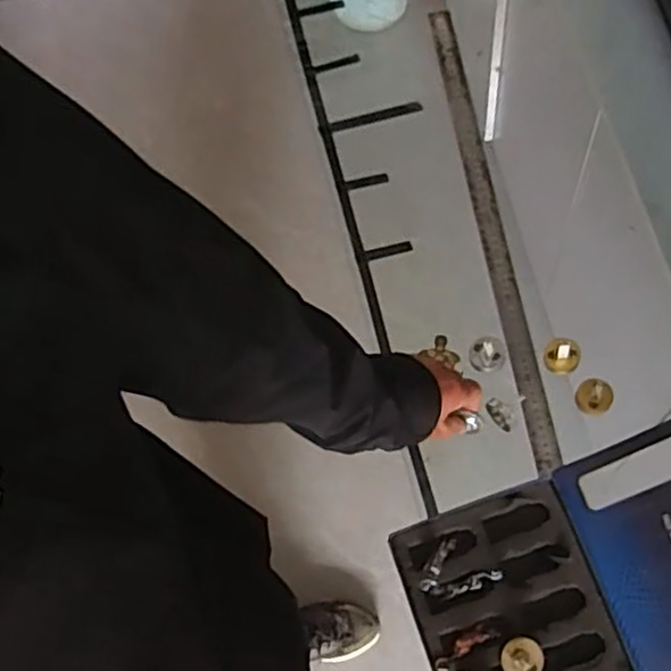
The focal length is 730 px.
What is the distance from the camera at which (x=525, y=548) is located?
679 mm

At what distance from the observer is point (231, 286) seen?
416mm

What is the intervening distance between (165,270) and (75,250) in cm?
6.7

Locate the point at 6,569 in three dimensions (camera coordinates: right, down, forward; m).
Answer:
(-0.095, 0.070, 0.218)

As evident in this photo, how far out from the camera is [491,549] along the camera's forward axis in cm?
68.2

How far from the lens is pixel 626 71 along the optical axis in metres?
0.975

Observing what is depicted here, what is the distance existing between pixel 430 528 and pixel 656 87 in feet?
2.118

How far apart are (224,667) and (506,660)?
0.419m

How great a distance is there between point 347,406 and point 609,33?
2.329 feet

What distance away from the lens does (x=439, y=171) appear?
6.622 ft

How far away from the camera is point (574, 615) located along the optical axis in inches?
25.35

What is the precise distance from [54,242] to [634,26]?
94.6 centimetres

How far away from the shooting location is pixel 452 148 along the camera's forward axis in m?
1.994

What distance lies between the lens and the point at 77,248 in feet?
0.943

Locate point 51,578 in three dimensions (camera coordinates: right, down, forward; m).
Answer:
(-0.087, 0.077, 0.231)

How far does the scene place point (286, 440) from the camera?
5.047 feet

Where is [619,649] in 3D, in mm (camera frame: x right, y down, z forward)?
(266, 296, 620)
